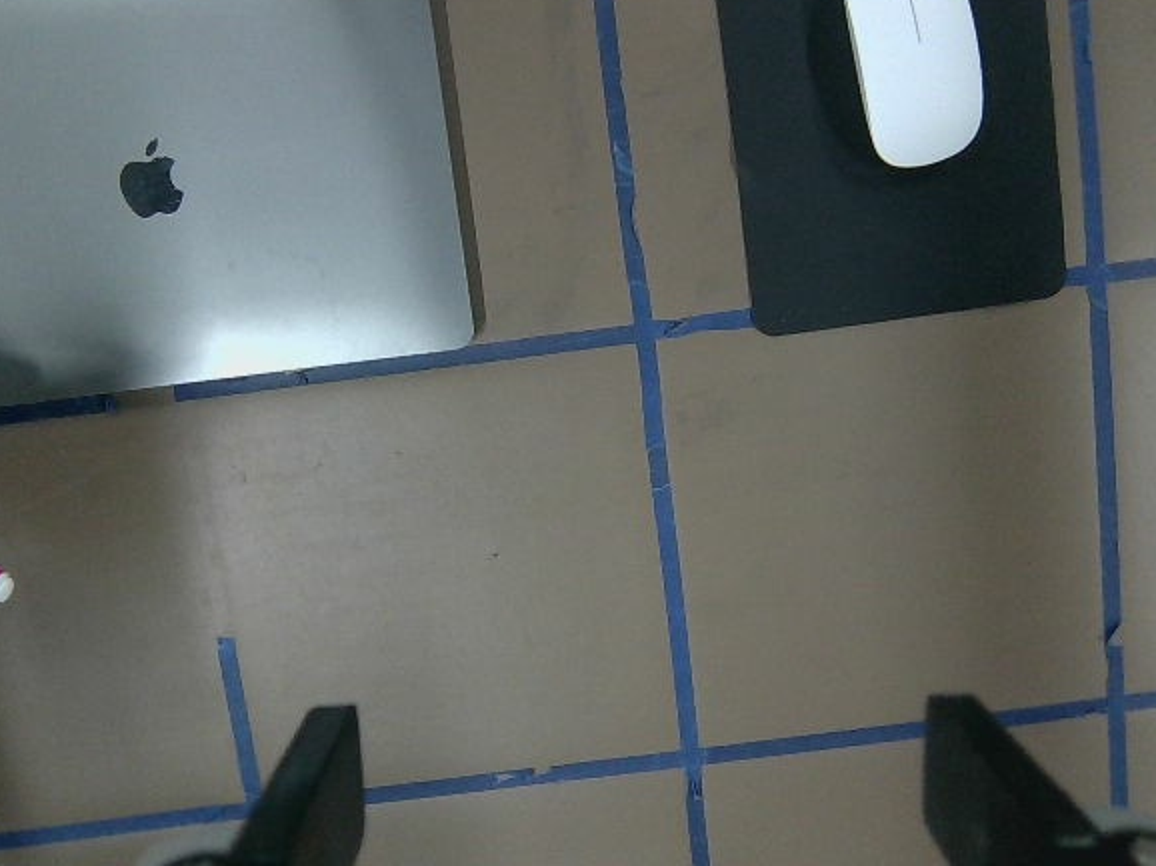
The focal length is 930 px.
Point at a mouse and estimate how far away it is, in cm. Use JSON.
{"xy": [913, 31], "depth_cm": 44.6}
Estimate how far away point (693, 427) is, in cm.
49.6
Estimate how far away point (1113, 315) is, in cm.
49.0
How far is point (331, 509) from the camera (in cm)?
50.2
